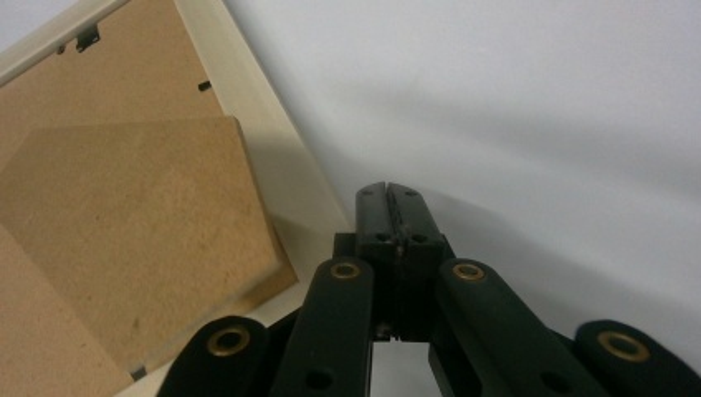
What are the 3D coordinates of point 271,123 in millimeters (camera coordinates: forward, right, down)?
(166, -36, -34)

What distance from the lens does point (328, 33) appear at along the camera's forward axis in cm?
17.7

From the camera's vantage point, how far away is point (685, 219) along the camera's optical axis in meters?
0.107

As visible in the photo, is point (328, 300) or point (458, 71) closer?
point (328, 300)

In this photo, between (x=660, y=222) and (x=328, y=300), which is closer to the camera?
(x=328, y=300)

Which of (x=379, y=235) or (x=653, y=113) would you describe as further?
(x=653, y=113)

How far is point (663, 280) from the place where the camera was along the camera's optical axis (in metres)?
0.103

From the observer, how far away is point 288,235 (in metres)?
0.124

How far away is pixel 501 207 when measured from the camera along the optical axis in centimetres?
12.3

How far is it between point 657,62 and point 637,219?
0.200ft

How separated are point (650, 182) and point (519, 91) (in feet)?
0.173

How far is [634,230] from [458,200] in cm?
5.3

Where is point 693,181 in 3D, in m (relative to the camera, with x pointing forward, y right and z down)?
(0.110, 0.106, -0.005)

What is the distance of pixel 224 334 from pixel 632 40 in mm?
167

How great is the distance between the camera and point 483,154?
5.19 inches

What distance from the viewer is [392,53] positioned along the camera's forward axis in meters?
0.161

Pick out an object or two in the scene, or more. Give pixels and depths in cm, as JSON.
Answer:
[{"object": "white sheet", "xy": [536, 100], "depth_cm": 13.4}]

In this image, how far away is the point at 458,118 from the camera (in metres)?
0.140
